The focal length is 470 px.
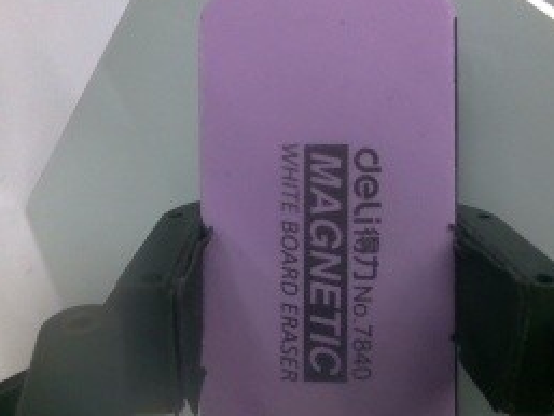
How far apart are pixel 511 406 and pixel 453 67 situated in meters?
0.06

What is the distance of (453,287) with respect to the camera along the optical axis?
0.258ft

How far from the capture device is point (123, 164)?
0.19m

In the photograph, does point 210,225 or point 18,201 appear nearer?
point 210,225

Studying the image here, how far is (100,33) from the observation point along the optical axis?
1.167ft

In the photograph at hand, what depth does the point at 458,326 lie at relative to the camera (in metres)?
0.08

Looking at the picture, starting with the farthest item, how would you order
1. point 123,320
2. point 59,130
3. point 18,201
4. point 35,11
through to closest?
point 35,11 > point 59,130 > point 18,201 > point 123,320

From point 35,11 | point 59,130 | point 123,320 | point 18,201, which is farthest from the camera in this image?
point 35,11

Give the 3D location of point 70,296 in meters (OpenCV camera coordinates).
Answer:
(-0.097, 0.041, 0.219)

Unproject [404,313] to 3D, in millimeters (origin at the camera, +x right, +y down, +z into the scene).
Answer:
(21, 18, 78)

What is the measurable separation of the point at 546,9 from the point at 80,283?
20.0cm

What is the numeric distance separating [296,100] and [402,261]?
3.3cm

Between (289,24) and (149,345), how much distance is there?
5.8 cm

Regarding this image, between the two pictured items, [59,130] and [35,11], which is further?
[35,11]

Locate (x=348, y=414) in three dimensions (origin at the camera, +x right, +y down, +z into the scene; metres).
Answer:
(0.012, 0.035, 0.078)

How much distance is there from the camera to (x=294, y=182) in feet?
0.26

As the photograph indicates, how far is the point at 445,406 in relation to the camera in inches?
3.05

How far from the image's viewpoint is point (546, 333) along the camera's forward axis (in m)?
0.07

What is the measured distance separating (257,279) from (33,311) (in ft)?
0.59

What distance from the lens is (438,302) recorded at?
0.08m

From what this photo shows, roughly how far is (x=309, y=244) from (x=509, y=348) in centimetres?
3.4

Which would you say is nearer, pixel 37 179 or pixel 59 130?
pixel 37 179

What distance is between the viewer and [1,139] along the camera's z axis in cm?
27.0
